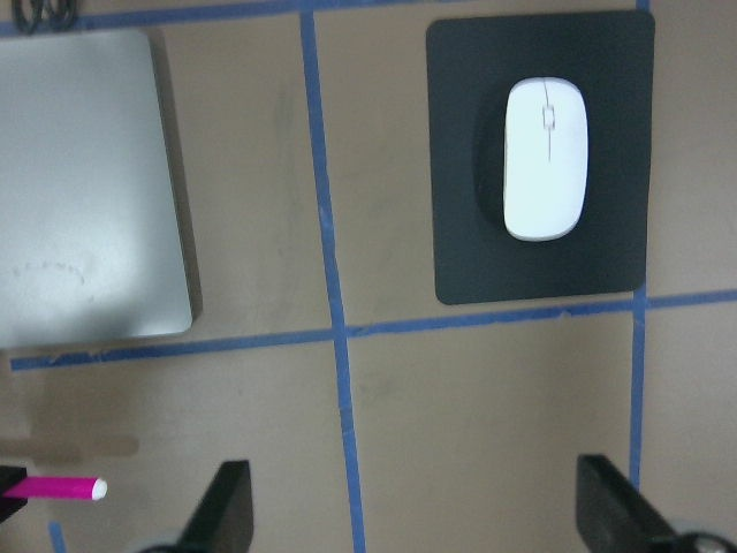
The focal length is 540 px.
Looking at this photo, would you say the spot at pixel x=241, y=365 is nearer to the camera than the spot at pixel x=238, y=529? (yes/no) No
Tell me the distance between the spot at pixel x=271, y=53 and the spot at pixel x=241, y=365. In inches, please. ~9.1 inches
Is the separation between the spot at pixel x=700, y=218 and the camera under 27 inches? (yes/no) Yes
